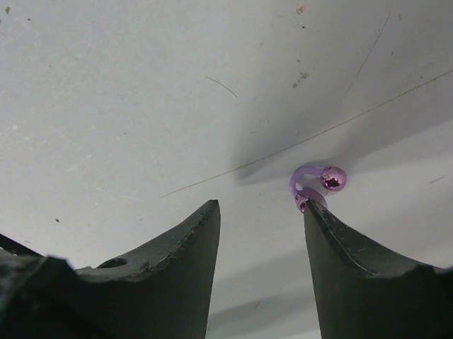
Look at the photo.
Give me the range from the camera to the earbud at [332, 174]. No need to be exact.

About 0.16 metres

Quick one: lateral offset from the jaws to the earbud at [332, 174]? No need to be exact.

Right 0.04 metres

